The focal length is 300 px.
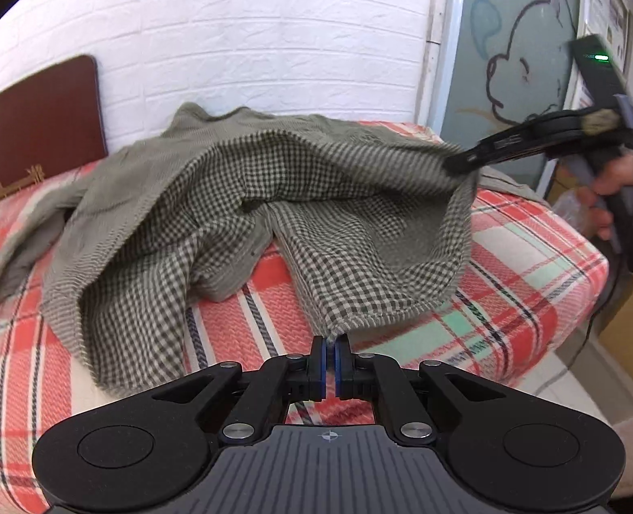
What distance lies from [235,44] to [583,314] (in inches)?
29.90

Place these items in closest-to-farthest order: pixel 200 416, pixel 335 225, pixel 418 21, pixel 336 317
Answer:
pixel 200 416, pixel 336 317, pixel 335 225, pixel 418 21

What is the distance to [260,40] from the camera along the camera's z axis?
1.719 feet

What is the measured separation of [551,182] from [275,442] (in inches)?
67.38

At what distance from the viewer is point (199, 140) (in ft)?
1.573

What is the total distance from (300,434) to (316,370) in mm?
49

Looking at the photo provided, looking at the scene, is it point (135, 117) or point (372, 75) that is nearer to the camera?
point (135, 117)

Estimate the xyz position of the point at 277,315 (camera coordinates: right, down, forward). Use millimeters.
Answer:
(-28, 43, 218)

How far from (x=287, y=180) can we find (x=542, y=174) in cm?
149.6

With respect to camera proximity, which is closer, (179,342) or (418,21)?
(179,342)

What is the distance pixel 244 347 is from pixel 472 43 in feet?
3.251

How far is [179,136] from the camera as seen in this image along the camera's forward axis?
19.45 inches

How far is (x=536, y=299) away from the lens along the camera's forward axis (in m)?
0.227

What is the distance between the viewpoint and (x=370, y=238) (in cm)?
27.2

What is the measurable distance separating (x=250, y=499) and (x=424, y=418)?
0.142 ft

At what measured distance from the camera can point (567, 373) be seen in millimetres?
787

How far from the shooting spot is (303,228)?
273 mm

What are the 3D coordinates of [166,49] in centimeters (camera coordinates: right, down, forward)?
(-31.1, -43.2, 45.6)

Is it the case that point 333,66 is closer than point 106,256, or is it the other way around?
point 106,256

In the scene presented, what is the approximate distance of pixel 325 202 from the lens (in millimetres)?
318

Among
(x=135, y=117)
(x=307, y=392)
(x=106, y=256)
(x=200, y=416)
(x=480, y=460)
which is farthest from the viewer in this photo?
(x=135, y=117)

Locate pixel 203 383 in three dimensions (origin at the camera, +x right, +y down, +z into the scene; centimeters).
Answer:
(-3.6, 3.9, 8.4)

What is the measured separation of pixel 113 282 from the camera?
0.694ft
